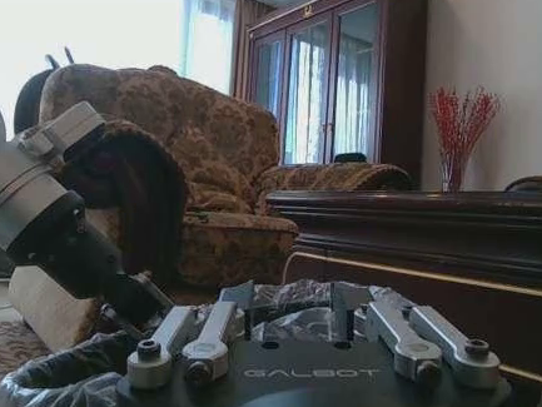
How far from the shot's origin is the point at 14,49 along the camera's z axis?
3183 mm

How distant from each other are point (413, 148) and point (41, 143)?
297.8 cm

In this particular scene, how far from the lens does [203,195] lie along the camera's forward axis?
170.0cm

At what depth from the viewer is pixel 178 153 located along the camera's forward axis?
177.8cm

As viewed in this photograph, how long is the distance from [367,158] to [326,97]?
591 millimetres

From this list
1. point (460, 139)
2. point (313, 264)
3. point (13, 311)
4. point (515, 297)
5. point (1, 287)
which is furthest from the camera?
point (460, 139)

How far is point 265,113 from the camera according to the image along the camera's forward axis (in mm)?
2164

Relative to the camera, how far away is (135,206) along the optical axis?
1145 mm

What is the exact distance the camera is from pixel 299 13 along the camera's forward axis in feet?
11.858

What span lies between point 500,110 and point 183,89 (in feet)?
6.106

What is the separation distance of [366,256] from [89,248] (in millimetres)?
465

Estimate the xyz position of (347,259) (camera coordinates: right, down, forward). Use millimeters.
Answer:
(119, 88, 771)

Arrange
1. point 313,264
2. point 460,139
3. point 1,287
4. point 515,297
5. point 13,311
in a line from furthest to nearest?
point 460,139
point 1,287
point 13,311
point 313,264
point 515,297

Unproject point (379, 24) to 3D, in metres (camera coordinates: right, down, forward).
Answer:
(0.675, -1.112, 3.005)

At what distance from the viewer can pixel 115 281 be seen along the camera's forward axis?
0.370 meters

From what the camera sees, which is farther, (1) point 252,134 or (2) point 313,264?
(1) point 252,134

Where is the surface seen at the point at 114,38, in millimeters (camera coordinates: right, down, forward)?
(-1161, -1228, 3593)

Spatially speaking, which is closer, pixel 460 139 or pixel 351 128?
pixel 460 139

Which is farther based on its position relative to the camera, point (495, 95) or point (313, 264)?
point (495, 95)

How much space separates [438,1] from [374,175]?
210.6 centimetres

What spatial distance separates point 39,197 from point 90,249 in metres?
0.053

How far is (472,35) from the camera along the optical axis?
2.939 m

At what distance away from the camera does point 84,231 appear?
0.373 m
